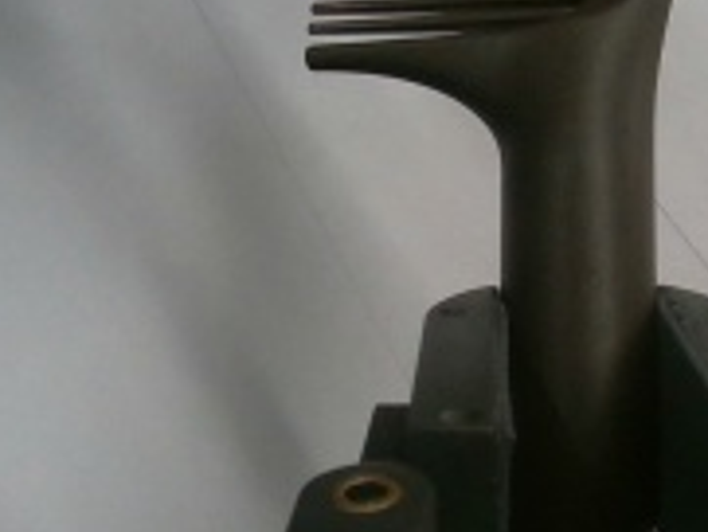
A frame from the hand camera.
- Need depth of the point at (154, 154) from the camera. Answer in cm. Leave out the unit.
= 25.0
- Need depth of the point at (537, 279) from the camera. Answer in cm. Leave out the unit.
= 8.9
- Need depth of the point at (385, 240) from the camera. Answer in cm. Leave out the unit.
= 23.4
- Need depth of the point at (52, 506) from the camera. Answer in cm. Leave out the unit.
= 19.4
- Need depth of the point at (291, 154) from the camera. Answer in cm. Leave out the unit.
= 25.1
- Need depth of the point at (432, 381) from the camera. Answer in cm. Leave out the unit.
= 8.2
